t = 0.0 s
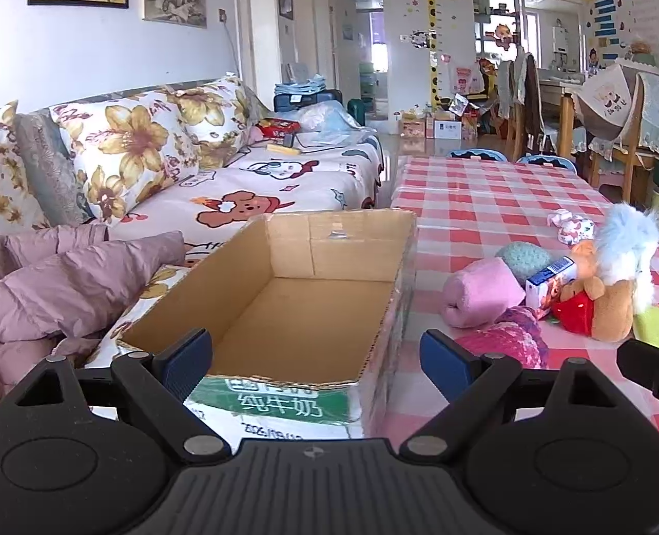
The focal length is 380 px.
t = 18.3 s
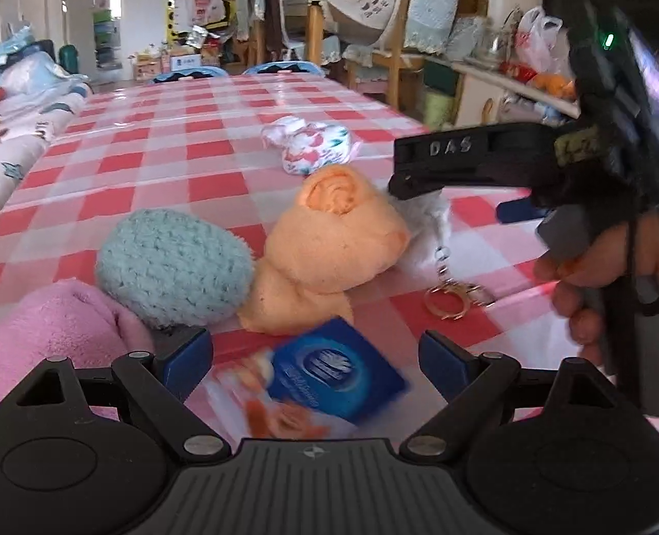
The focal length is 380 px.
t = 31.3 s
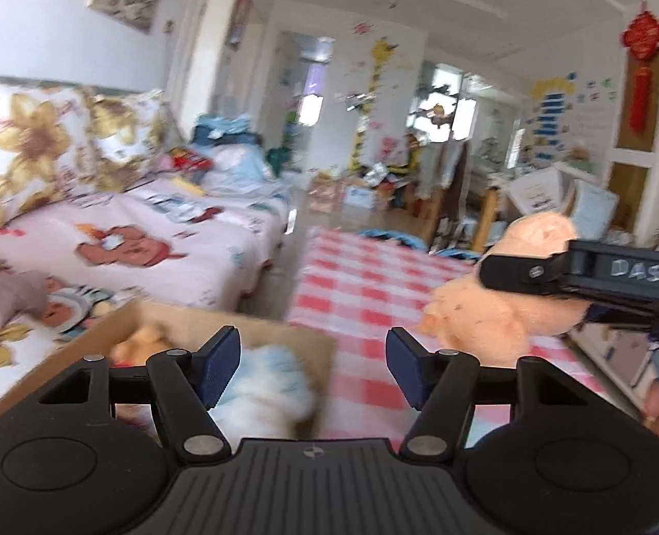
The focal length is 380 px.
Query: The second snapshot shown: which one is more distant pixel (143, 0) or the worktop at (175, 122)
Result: Comparing pixel (143, 0) with the worktop at (175, 122), the object at greater depth is pixel (143, 0).
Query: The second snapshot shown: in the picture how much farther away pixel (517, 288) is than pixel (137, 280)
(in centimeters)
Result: The depth of pixel (517, 288) minus the depth of pixel (137, 280) comes out to 8.2 cm.
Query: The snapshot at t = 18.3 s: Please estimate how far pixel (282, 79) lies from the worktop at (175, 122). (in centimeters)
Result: Pixel (282, 79) and the worktop at (175, 122) are 37.1 cm apart.
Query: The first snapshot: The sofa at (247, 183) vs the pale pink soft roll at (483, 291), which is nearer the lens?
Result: Comparing the sofa at (247, 183) with the pale pink soft roll at (483, 291), the nearer to the camera is the pale pink soft roll.
